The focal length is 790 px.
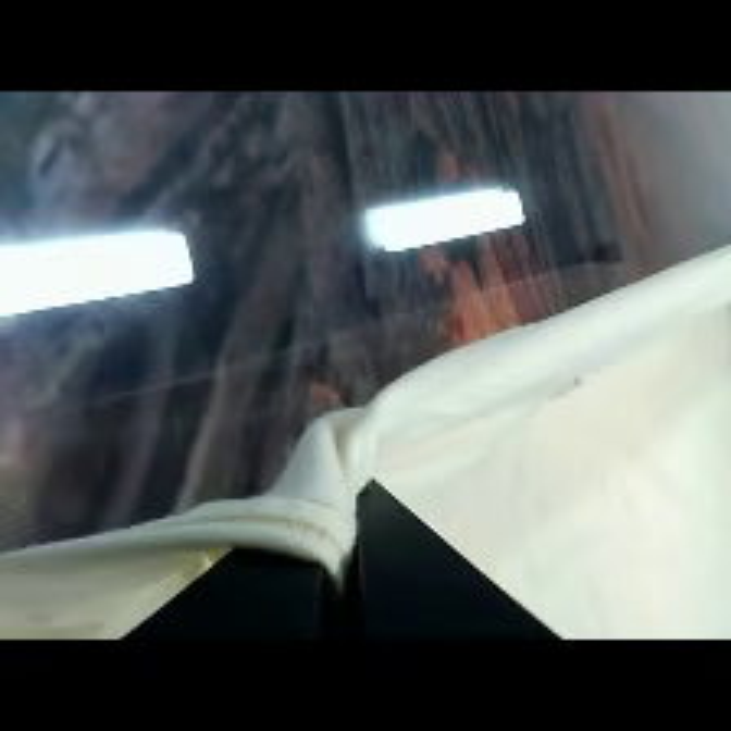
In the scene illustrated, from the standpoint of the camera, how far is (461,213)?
0.388 meters

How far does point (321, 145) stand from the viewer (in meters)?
0.334

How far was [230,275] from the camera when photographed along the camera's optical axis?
0.296 meters

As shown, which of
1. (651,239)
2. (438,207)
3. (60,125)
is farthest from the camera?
(651,239)

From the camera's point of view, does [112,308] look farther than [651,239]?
No

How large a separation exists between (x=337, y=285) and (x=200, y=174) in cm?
7.4

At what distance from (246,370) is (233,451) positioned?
31 mm

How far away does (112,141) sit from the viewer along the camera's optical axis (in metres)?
0.269

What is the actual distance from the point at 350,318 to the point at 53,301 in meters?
0.129

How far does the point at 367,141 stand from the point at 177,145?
100mm

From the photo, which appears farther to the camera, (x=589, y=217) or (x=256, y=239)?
(x=589, y=217)

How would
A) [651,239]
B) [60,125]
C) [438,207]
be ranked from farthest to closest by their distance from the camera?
[651,239] > [438,207] > [60,125]

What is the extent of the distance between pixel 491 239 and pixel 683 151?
269 millimetres

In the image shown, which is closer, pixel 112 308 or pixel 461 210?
pixel 112 308

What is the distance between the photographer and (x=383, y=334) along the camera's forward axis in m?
0.347

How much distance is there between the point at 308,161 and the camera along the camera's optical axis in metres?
0.328

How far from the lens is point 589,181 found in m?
0.480

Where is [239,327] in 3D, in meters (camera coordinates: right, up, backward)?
(-0.038, 0.019, -0.297)

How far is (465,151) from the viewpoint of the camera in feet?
1.310

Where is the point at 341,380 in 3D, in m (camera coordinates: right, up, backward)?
(0.000, -0.001, -0.330)

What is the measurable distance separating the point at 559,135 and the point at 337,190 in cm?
19.1

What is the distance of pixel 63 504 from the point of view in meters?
0.247

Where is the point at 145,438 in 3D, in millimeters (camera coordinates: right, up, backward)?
(-67, -21, -268)
